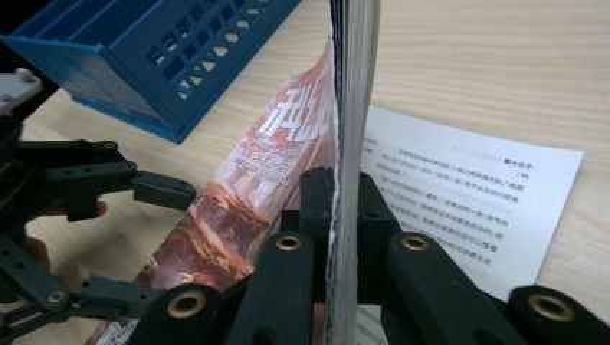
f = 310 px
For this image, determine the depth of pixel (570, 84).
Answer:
That's 0.176 m.
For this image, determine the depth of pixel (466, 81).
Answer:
That's 0.202 m.
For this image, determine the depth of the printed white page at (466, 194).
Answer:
That's 0.161 m.
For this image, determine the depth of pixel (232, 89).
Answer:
That's 0.291 m.
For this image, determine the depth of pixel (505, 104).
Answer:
That's 0.183 m.
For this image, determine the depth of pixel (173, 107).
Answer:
That's 0.259 m.
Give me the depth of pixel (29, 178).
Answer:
Its depth is about 0.175 m.
